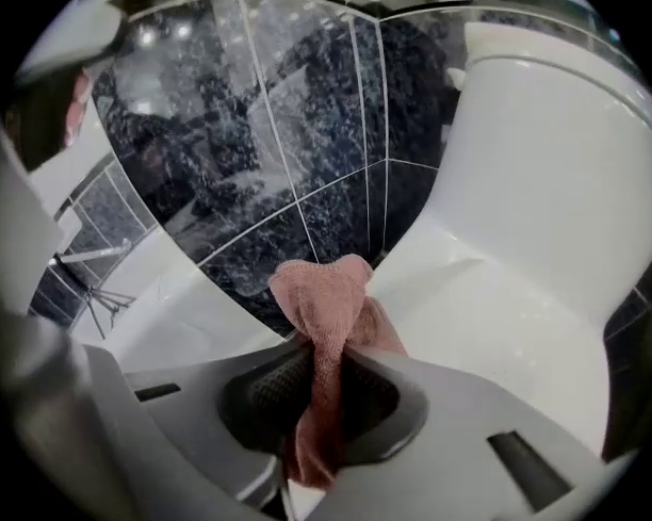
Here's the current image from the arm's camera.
Q1. Say how far the pink-red woven cloth at [323, 293] is from the spot at pixel [217, 316]. Round it.
A1. Best guess: 36 centimeters.

Q2. The pink-red woven cloth at [323, 293] is how far from the camera? Round it.
A2. About 11 centimeters.

Q3. The spot at pixel [409, 144] and the spot at pixel [305, 118]: distance? Round it.
A3. About 30 centimeters, straight-line.

Q4. The spot at pixel [217, 316] is it farther from camera than the spot at pixel [212, 139]? Return a boolean.
A4. true

Q5. Pick the farther one: the spot at pixel [305, 118] or the spot at pixel [338, 278].
A5. That's the spot at pixel [305, 118].

Q6. How far does the spot at pixel [323, 147] lie from the point of view of this shot? Round it.
A6. Looks like 29 centimeters.

Q7. Report the depth value at the spot at pixel [409, 144]. Round it.
A7. Somewhere near 35 centimeters.

